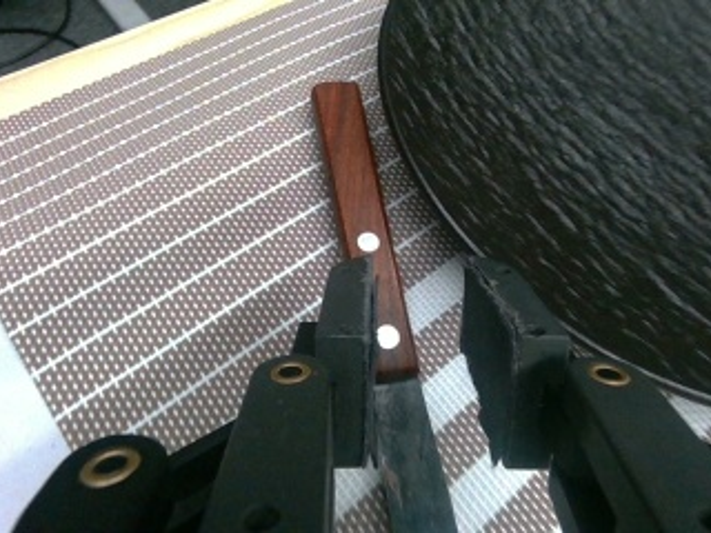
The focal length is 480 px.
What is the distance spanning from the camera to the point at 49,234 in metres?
0.139

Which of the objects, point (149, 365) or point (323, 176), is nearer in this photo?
point (149, 365)

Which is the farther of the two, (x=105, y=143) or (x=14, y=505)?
(x=105, y=143)

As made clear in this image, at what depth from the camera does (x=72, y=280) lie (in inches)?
5.20

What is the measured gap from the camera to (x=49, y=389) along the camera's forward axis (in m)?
0.120

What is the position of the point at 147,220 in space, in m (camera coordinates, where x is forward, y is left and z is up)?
(0.142, 0.060, 0.013)

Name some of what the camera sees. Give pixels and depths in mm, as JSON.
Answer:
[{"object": "black round plate", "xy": [641, 167], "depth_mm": 151}, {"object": "striped placemat", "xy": [129, 223], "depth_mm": 141}, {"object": "red-brown wooden handle", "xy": [352, 167], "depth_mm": 137}]

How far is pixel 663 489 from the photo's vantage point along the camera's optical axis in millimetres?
50

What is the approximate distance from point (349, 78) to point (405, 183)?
4.9 cm

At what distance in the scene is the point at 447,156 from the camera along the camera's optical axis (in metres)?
0.133

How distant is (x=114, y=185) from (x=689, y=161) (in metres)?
0.184

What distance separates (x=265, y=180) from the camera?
0.150 m

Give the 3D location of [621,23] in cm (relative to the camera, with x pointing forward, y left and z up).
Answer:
(18.0, -10.3, 9.4)

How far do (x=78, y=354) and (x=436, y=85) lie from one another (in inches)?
4.89

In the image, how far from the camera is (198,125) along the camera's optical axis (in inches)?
6.40

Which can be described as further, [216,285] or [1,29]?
[1,29]

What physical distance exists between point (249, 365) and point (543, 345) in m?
0.078

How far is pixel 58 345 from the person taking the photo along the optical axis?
124mm
